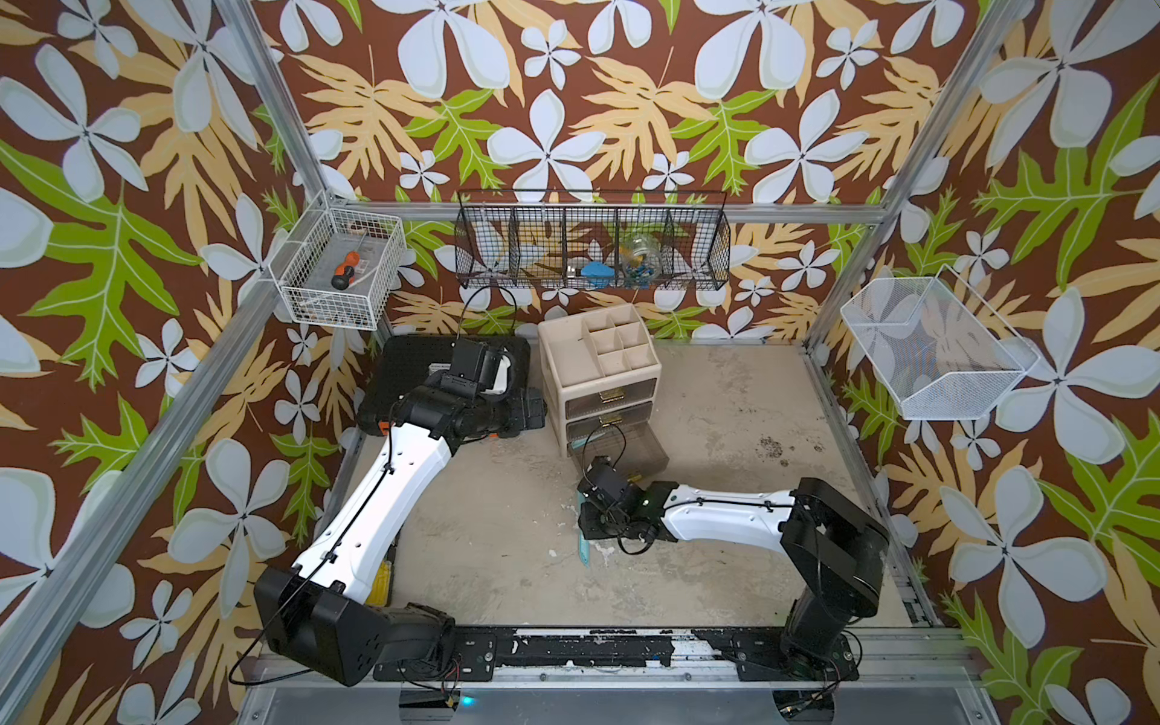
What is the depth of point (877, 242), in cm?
99.7
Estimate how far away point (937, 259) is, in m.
0.838
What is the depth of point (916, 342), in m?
0.868
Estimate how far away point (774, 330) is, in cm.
125.5
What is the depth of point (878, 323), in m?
1.011
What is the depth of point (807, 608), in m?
0.565
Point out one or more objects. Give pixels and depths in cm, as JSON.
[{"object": "white mesh corner basket", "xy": [941, 350], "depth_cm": 82.4}, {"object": "blue item in basket", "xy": [597, 272], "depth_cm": 96.9}]
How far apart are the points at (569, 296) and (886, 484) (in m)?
0.857
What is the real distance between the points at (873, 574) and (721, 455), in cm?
55.0
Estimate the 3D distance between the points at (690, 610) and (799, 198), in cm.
86.8
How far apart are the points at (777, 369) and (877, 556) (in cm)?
78.8
